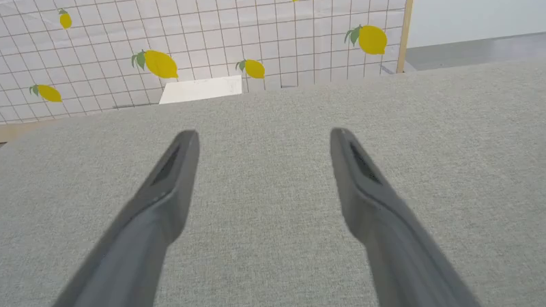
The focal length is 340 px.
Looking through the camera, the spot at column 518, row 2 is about 109.2 centimeters away.
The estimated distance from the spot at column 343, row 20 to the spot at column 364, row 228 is 88.3 centimeters.
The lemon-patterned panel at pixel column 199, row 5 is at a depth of 80.3 centimeters.
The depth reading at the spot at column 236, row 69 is 93.0 centimeters.
